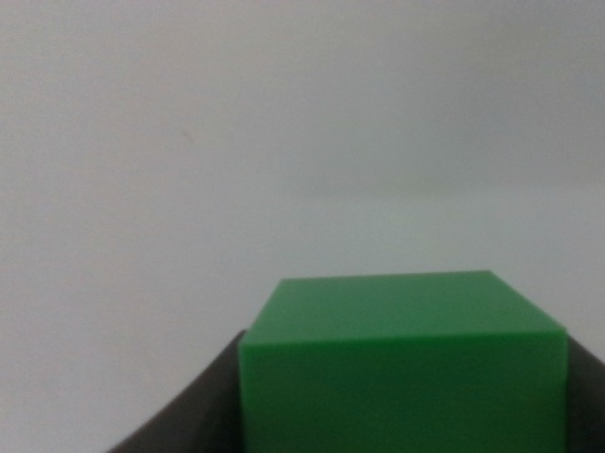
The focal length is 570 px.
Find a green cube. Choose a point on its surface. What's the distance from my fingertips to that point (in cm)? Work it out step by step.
Where the fingertips would meet: pixel (406, 366), depth: about 11.9 cm
Green cube: pixel (397, 363), depth: about 8.9 cm
Forward = object depth - fingertip depth = 8.9 - 11.9 = -3.0 cm
Right of the fingertips: about -0.2 cm
Down from the fingertips: about -0.8 cm
Total distance = sqrt(forward^2 + right^2 + down^2) = sqrt((-3.0)^2 + (-0.2)^2 + (-0.8)^2) = 3.1 cm
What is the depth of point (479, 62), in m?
0.189
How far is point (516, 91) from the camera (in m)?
0.191
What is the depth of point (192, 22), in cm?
18.6
